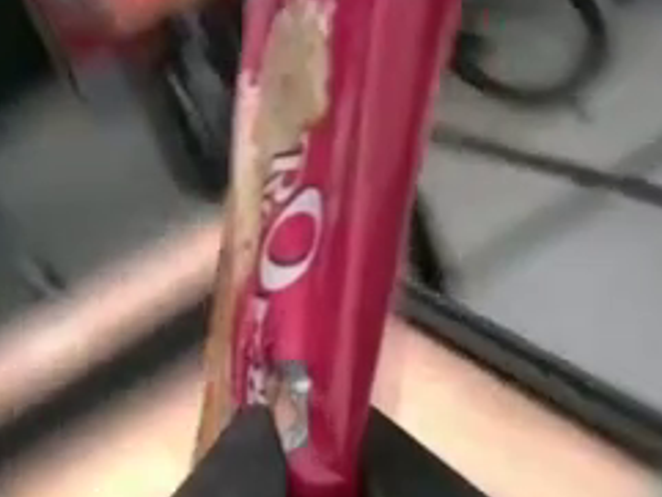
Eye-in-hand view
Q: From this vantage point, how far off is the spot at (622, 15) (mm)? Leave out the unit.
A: 3078
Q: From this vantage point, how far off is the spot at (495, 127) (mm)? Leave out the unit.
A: 2707
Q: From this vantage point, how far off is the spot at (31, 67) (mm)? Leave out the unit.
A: 3549
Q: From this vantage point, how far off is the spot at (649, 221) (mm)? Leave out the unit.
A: 2076
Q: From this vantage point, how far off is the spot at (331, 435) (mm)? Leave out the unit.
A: 87
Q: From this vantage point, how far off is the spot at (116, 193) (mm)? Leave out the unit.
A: 3181
